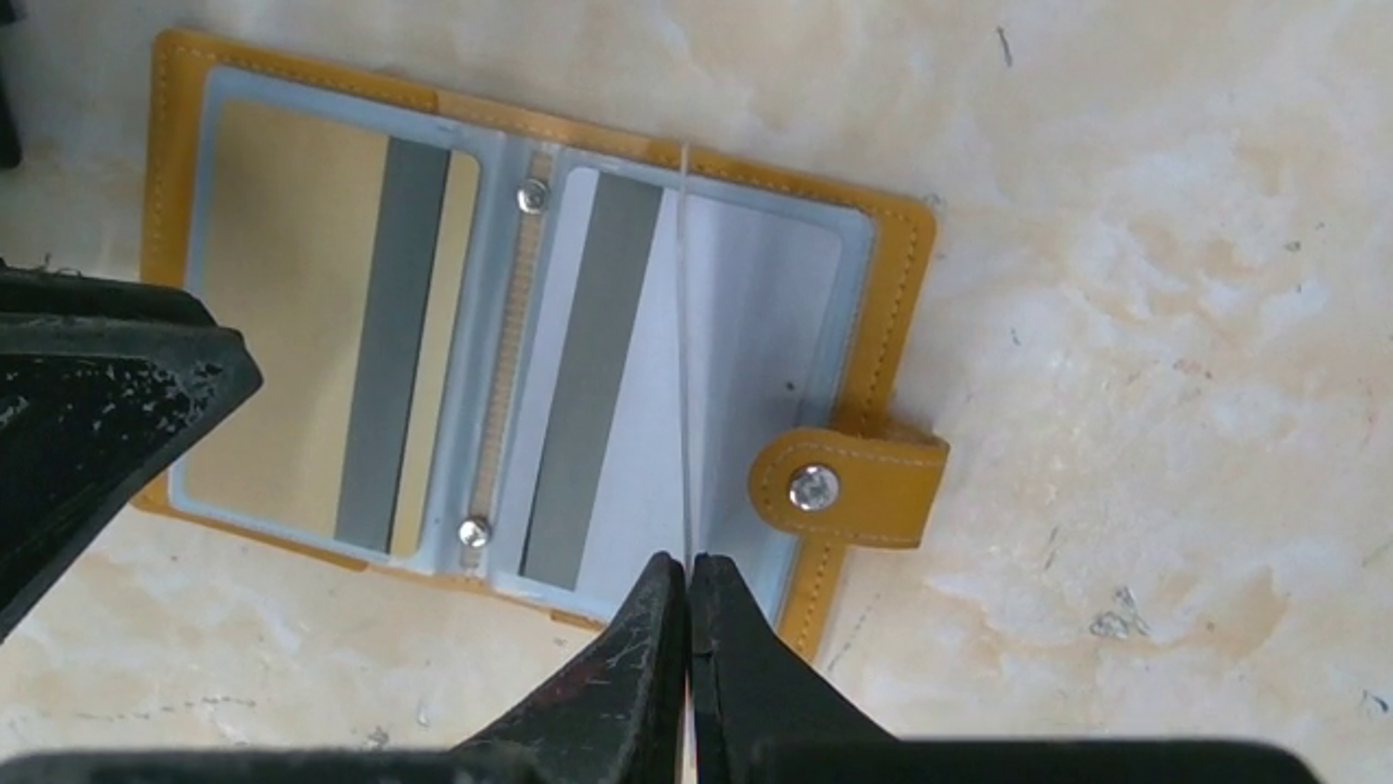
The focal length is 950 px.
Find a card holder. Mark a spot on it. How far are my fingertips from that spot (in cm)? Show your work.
Where the fingertips would meet: at (695, 569), depth ≈ 14.9 cm
Card holder: at (568, 313), depth ≈ 18.7 cm
Ahead = object depth − fingertip depth = 18.7 − 14.9 = 3.8 cm
Right of the fingertips ≈ -2.6 cm
Down from the fingertips ≈ -4.5 cm
Straight-line distance = √(ahead² + right² + down²) = √(3.8² + (-2.6)² + (-4.5)²) = 6.4 cm
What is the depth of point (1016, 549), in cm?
19.9
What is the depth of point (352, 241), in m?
0.19
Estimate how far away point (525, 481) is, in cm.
19.7
